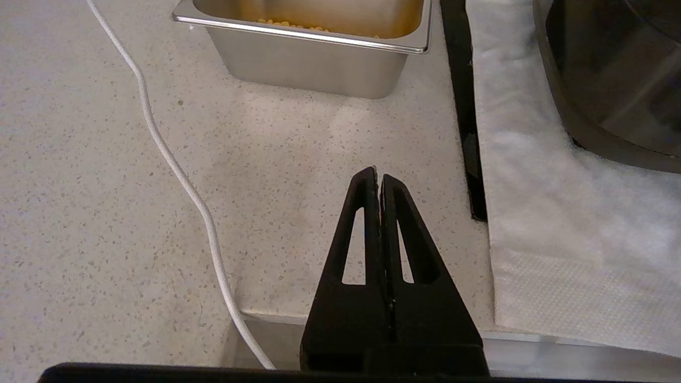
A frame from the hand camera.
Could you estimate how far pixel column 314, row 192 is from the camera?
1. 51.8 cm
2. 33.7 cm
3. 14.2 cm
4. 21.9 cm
2.
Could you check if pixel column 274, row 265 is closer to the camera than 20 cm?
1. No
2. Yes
1.
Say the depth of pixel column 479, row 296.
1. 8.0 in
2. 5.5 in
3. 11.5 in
3.
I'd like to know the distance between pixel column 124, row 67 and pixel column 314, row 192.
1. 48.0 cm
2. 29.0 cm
2.
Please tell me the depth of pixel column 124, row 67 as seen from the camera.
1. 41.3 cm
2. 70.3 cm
1.
